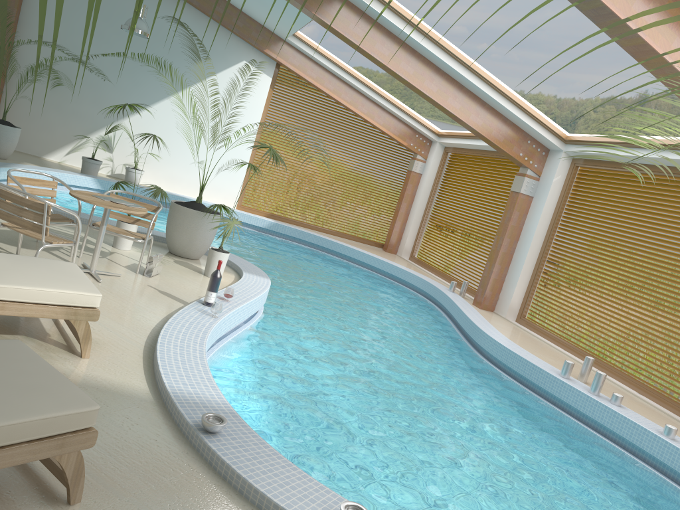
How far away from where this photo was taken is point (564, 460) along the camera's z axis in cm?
525

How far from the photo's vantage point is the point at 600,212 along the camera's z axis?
9.52 meters

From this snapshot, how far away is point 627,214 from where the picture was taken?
354 inches

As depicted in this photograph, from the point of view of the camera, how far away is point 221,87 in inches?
540

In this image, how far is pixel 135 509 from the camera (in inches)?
97.4

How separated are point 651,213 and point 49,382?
333 inches

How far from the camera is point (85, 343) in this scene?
3731mm

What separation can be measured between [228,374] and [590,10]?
13.7ft

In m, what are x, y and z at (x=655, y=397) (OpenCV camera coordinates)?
(3.99, 1.80, 7.45)

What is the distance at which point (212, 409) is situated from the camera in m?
3.41

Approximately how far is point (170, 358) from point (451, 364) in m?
4.25

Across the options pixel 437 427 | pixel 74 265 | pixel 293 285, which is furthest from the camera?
pixel 293 285

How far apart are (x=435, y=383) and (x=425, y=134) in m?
9.56

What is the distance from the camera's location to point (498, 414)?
598cm

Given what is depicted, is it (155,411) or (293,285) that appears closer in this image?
(155,411)

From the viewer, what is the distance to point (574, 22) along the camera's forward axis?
723 inches

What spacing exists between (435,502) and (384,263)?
9.06 metres

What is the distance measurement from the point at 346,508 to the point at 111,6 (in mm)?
12998

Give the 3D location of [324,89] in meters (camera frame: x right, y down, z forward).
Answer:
(-0.37, -3.95, 14.04)

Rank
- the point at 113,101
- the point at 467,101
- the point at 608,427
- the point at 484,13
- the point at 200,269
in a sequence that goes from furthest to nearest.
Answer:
the point at 484,13 → the point at 113,101 → the point at 467,101 → the point at 200,269 → the point at 608,427

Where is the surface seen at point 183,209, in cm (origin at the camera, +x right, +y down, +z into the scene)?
(-193, -56, 727)

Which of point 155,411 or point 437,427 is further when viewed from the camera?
point 437,427

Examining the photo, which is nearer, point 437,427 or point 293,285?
point 437,427
